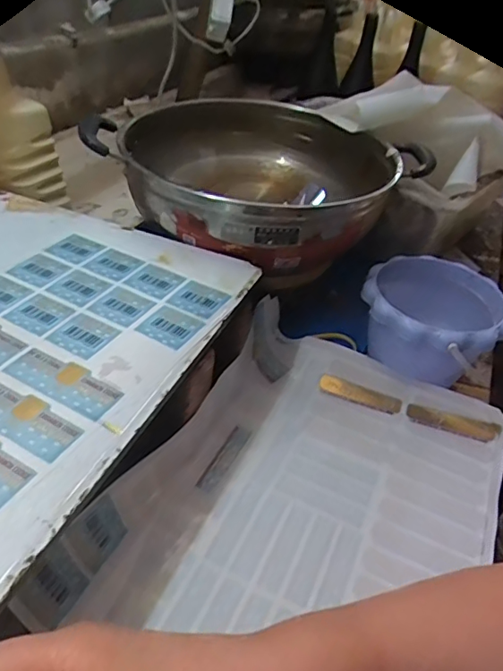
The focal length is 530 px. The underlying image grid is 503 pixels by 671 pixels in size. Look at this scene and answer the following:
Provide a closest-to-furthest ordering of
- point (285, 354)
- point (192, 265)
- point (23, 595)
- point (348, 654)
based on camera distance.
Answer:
point (348, 654) < point (23, 595) < point (192, 265) < point (285, 354)

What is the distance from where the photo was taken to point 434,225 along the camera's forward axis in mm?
733

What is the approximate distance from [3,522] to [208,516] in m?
0.195

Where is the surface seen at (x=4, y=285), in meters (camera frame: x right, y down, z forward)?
(-0.230, -0.046, 0.495)

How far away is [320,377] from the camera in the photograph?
61.7cm

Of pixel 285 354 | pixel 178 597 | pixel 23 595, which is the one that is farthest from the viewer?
pixel 285 354

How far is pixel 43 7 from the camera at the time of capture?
3.145ft

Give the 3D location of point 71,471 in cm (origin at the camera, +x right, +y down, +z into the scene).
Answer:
(-11.8, 8.9, 34.7)

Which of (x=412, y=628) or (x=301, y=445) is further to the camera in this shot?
(x=301, y=445)

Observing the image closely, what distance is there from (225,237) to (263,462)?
0.750 feet

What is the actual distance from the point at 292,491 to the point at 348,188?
41.7 centimetres

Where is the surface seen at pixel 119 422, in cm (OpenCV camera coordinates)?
(-9.4, 6.2, 38.0)

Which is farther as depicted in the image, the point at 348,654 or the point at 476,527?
the point at 476,527

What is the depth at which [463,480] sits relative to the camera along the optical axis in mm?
531

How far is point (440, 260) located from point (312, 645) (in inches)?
19.80

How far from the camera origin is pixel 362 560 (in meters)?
0.451

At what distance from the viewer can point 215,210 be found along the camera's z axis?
1.715 feet

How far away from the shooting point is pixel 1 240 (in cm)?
55.1

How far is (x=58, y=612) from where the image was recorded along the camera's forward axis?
385 millimetres

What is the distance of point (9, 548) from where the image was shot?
308mm

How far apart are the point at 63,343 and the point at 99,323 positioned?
3.5 cm

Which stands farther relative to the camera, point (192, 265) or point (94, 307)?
point (192, 265)

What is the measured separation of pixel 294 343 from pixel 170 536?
0.275 m
